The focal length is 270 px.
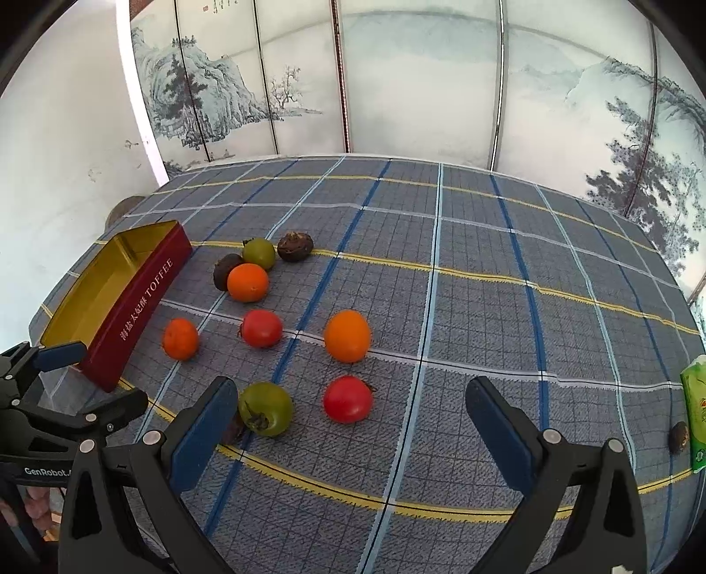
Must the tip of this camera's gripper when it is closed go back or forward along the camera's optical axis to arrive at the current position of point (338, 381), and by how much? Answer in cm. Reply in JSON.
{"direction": "forward", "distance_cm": 4.1}

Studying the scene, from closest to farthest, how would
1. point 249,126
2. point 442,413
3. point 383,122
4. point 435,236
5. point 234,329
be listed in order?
1. point 442,413
2. point 234,329
3. point 435,236
4. point 383,122
5. point 249,126

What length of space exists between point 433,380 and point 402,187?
323mm

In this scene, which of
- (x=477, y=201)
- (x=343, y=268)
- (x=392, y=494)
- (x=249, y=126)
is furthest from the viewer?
(x=249, y=126)

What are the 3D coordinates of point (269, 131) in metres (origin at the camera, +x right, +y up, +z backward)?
(-0.383, 0.795, -1.065)

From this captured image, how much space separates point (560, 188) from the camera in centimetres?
60.5

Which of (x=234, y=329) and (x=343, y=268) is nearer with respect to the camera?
(x=234, y=329)

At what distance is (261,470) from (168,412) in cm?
10.0

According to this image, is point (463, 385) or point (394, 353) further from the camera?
point (394, 353)

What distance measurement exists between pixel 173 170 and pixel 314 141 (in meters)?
1.17

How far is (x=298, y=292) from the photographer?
10.16 inches

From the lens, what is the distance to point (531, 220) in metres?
0.33

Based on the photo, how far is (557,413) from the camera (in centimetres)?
15.1

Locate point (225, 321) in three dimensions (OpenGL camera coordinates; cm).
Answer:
(-12.1, -2.0, -24.2)

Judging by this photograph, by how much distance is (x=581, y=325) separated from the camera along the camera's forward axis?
0.20 meters

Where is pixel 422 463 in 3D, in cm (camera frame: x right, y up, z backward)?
(4.6, -10.5, -14.8)

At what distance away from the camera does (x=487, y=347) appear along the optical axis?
7.92 inches

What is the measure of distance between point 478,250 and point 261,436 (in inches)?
11.30

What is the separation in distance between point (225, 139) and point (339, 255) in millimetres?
1341

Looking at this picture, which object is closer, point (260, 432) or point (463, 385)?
point (260, 432)

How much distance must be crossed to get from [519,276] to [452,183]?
0.24 metres

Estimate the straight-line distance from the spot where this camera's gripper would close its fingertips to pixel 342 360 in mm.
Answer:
65

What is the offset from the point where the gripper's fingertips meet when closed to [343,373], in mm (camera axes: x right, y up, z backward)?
(-6, -19, -70)

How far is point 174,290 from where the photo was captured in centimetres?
28.0

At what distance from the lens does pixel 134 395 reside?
0.12m

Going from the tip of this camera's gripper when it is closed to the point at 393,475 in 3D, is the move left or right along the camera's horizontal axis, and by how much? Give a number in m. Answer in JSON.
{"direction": "right", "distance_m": 0.026}

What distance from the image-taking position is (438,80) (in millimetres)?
574
